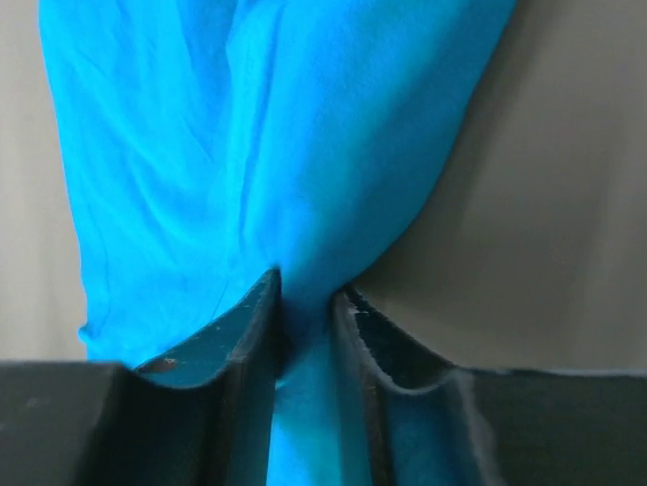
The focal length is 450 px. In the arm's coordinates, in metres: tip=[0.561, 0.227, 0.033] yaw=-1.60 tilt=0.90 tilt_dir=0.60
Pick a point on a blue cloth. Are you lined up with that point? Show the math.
Blue cloth: at (261, 92)
Where the gripper would land if lowered vertically: (317, 271)
Gap right in the image ≈ -0.010 m
Gap up in the image ≈ 0.059 m
Image right, in the arm's axes = (cos(yaw), sin(yaw)) = (cos(-1.60), sin(-1.60)) = (-0.029, -1.000)
Image up, in the arm's axes = (-sin(yaw), cos(yaw)) = (1.000, -0.029)
Move = gap right × image right + gap up × image up = -0.010 × (-0.029, -1.000) + 0.059 × (1.000, -0.029) = (0.059, 0.008) m
Goal = tip + move = (0.561, 0.227) + (0.059, 0.008) = (0.620, 0.235) m
Length of the move = √(0.059² + 0.008²) = 0.060 m
Lined up (within 0.02 m)? 0.060 ≥ 0.02, so no
